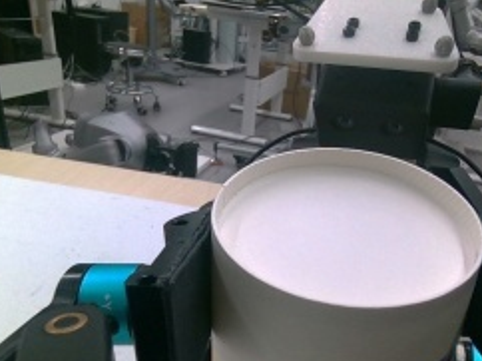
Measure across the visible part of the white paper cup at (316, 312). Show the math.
Real size ≈ 4.6 cm
Edges: (214, 311), (463, 314)
Size in pixels = sqrt((463 - 214)^2 + (314 - 311)^2) = 249 px
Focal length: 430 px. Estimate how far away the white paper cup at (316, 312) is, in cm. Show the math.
Distance from the camera = focal length * real size / size in pixels = 430 * 4.6 / 249 = 7.9 cm
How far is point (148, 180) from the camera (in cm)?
54.0
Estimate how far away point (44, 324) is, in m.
0.067
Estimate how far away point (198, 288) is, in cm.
8.2
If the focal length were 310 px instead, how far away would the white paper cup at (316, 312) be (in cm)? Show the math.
Distance from the camera = focal length * real size / size in pixels = 310 * 4.6 / 249 = 5.7 cm
